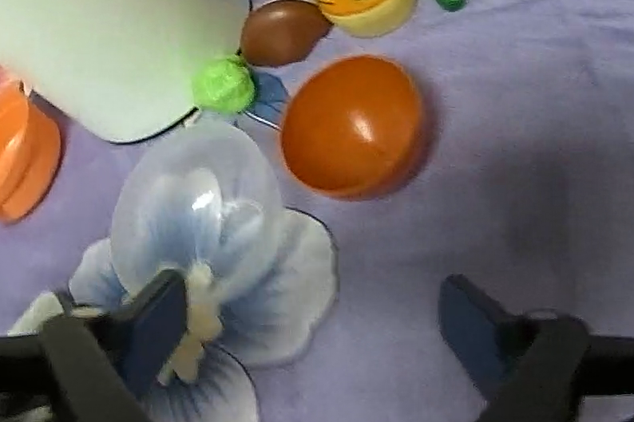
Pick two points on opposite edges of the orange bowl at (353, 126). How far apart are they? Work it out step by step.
True size ≈ 6.5 cm
Edge pixels: (287, 170), (421, 93)
Size in the image = √((421 − 287)² + (170 − 93)²) = 155 px
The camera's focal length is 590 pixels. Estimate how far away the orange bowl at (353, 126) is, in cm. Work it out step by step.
Depth = focal length × true size ÷ size in the image = 590 × 6.5 ÷ 155 = 24.7 cm
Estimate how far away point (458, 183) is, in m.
0.247
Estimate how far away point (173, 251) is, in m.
0.303
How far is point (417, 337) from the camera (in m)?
0.224
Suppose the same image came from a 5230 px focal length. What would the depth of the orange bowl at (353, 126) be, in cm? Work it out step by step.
Depth = focal length × true size ÷ size in the image = 5230 × 6.5 ÷ 155 = 219.3 cm
